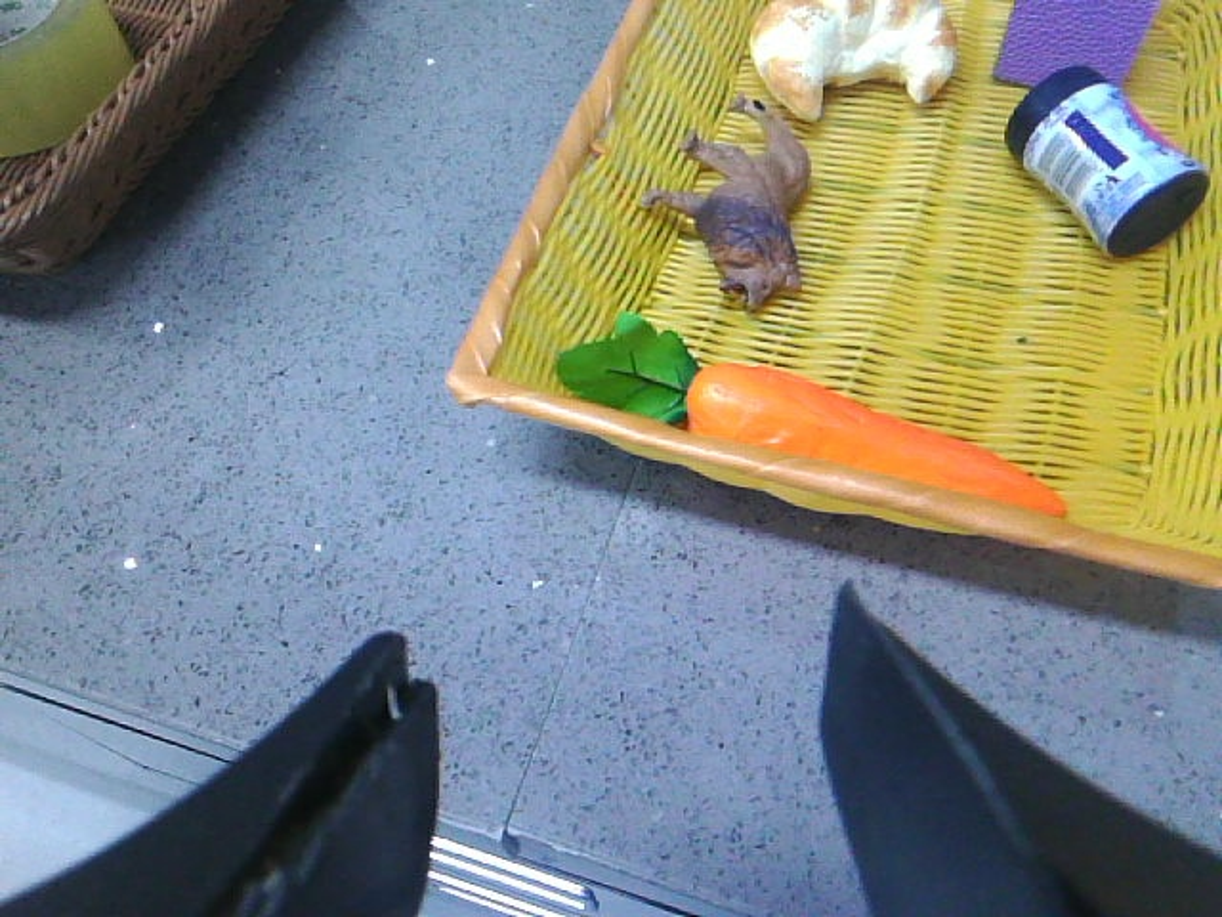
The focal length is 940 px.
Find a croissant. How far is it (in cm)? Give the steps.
Position in the image: (808, 42)
Endpoints: (753, 60), (953, 60)
Span in pixels = 953 - 753 = 200 px
Actual span: about 9.5 cm
Depth = focal length * actual span / span in pixels = 940 * 9.5 / 200 = 44.6 cm
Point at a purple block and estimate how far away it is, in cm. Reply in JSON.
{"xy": [1054, 33], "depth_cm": 44.7}
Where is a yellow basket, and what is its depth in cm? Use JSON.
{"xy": [961, 306], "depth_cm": 40.6}
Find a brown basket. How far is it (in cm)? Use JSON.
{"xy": [62, 191], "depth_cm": 39.7}
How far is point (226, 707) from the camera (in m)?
0.336
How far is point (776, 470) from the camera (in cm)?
30.0
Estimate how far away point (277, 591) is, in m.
0.359
